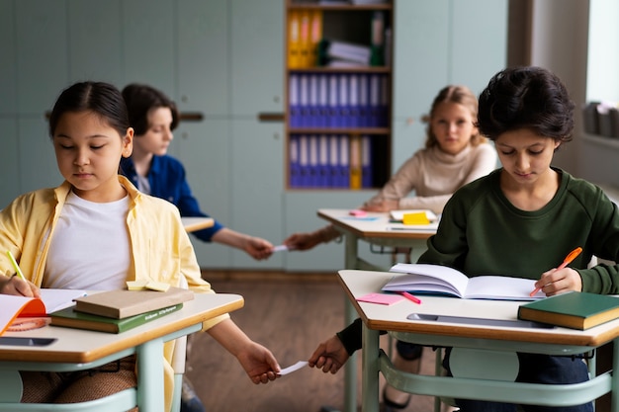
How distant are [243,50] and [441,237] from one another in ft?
11.7

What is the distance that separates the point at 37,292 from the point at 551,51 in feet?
14.1

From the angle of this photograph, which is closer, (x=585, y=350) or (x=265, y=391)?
(x=585, y=350)

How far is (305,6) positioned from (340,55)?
39 cm

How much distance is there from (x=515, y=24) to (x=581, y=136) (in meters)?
1.03

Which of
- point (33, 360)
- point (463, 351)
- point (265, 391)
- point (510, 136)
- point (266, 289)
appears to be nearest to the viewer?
point (33, 360)

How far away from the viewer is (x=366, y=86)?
5.45m

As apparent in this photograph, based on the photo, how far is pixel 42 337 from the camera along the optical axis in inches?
56.4

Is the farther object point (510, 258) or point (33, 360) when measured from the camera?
point (510, 258)

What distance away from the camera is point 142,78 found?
5395 mm

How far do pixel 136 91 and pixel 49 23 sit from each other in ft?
7.63

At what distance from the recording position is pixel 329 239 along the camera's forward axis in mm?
3311

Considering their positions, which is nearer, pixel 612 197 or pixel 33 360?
pixel 33 360

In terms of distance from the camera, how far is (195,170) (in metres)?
5.46

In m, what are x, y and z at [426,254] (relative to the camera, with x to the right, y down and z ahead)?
(0.29, 0.12, 2.06)

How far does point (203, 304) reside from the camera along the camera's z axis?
5.49ft

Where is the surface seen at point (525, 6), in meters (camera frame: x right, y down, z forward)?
(1.44, -1.34, 5.50)

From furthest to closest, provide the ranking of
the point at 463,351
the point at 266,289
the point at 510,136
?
the point at 266,289
the point at 510,136
the point at 463,351

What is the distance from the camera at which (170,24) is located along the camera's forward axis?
5.34m

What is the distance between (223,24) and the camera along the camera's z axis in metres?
5.33

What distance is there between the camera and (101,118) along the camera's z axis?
1979 mm

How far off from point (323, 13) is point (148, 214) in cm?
396

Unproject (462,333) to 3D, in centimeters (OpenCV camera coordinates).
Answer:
(28, 23, 151)
